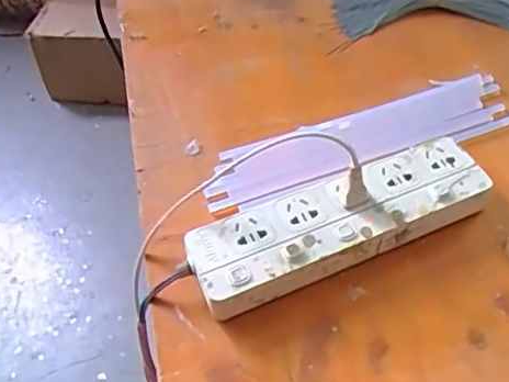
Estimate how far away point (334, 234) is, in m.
0.492
